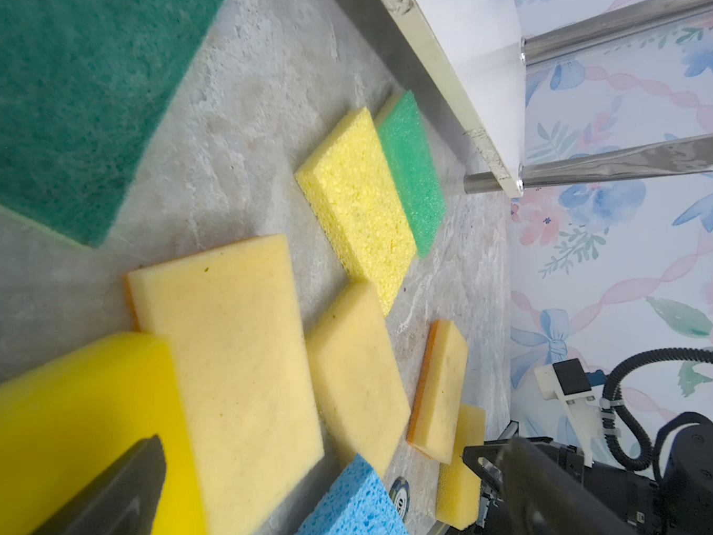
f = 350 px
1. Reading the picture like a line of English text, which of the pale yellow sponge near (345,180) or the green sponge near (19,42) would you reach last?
the pale yellow sponge
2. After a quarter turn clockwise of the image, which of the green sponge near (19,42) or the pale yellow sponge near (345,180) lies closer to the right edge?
the green sponge
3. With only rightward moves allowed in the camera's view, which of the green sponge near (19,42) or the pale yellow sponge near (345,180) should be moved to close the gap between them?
the green sponge
